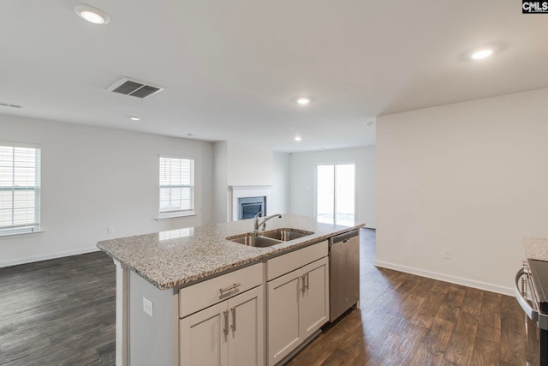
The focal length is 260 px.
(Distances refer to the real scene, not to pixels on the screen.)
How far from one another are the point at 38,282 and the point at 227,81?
3758 mm

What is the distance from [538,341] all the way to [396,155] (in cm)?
319

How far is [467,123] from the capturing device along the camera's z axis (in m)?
3.34

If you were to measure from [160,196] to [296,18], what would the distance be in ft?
17.6

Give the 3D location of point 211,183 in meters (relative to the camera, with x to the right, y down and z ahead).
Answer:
(-1.69, 0.00, 6.94)

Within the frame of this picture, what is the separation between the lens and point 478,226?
3.30 metres

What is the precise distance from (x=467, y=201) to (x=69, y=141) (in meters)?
6.52

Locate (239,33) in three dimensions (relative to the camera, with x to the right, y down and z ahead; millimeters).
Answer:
(-244, -1049, 1798)

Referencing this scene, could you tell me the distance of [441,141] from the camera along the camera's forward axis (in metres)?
3.53

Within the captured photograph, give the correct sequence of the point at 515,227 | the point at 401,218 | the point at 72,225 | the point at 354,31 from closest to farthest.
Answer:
the point at 354,31 < the point at 515,227 < the point at 401,218 < the point at 72,225

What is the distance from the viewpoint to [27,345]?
218cm

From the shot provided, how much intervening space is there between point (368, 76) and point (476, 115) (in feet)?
6.00

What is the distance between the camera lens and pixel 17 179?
4.24m

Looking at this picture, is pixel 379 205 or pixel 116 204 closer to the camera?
pixel 379 205

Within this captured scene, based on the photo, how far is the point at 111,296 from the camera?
3.11 m

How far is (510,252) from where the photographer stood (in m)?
3.10

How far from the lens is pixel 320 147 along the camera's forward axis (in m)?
7.94

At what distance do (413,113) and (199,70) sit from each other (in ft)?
10.0

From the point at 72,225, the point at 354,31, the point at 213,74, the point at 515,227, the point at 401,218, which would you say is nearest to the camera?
the point at 354,31

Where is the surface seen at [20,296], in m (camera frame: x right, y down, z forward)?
(-3.07, 1.37, 3.10)

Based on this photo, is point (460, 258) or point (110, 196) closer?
point (460, 258)

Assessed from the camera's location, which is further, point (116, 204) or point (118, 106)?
point (116, 204)

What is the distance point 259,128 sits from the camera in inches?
195
